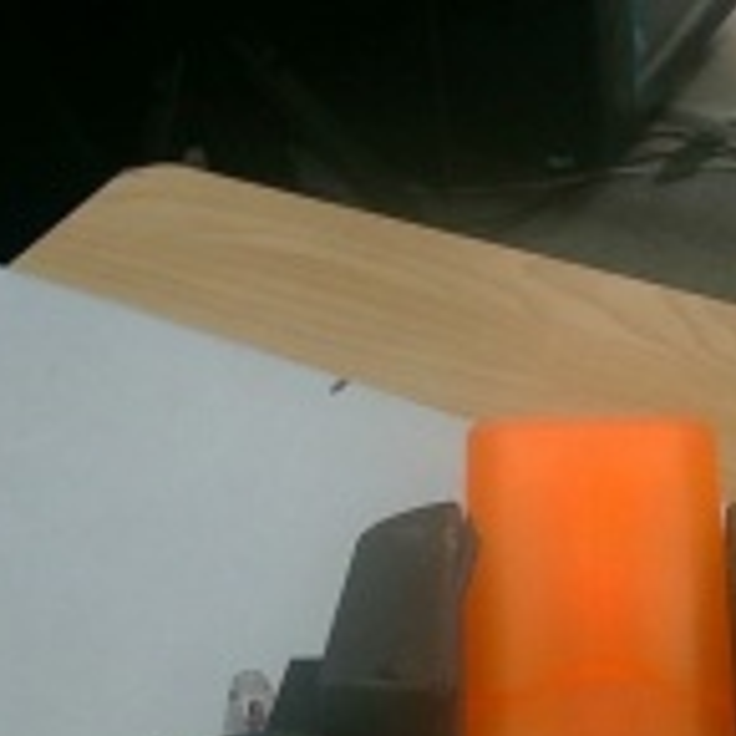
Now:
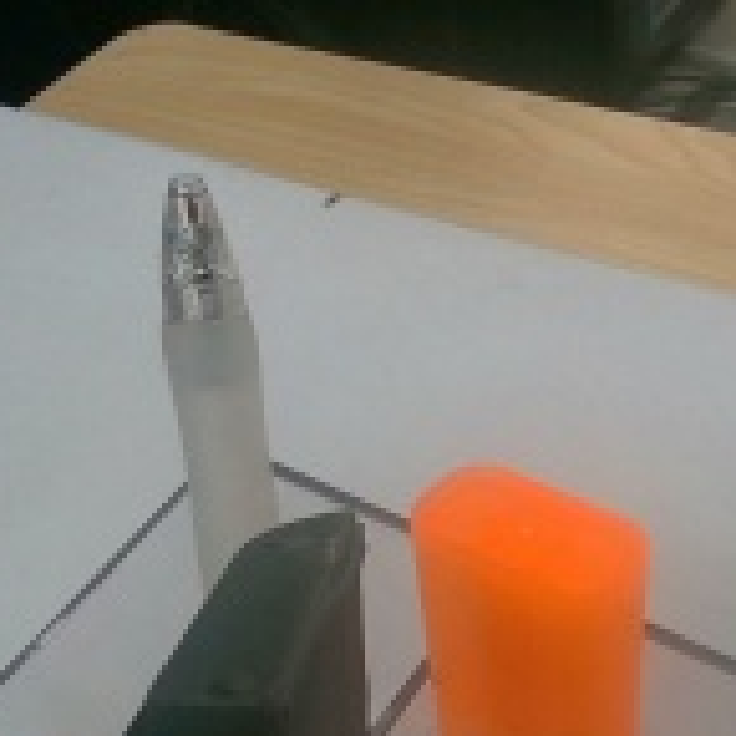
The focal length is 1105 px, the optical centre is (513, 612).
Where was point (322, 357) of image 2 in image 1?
[331, 568]
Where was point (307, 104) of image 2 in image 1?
[308, 261]
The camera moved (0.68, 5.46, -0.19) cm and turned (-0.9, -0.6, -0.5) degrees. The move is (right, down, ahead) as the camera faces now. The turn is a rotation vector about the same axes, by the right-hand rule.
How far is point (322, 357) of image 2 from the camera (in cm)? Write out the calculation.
In image 1: (331, 568)
Lens distortion: small
With the camera's turn undone = (331, 568) rotated by (0.9, 0.6, 0.5) degrees = (343, 549)
Shift in y = 549 − 357 = 192 px
Pixels from centre = 549 − 612 = -63 px
Depth = (focal length × move down − pixels from centre × move ahead) / shift = (1105 × 5.46 − (-63) × (-0.19)) / 192 = (6033.3 − 11.97) / 192 = 6021.33 / 192 = 31.4 cm
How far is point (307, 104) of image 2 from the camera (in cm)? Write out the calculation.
In image 1: (308, 261)
Lens distortion: small
With the camera's turn undone = (308, 261) rotated by (0.9, 0.6, 0.5) degrees = (322, 241)
Shift in y = 241 − 104 = 137 px
Pixels from centre = 241 − 612 = -371 px
Depth = (focal length × move down − pixels from centre × move ahead) / shift = (1105 × 5.46 − (-371) × (-0.19)) / 137 = (6033.3 − 70.49) / 137 = 5962.81 / 137 = 43.5 cm
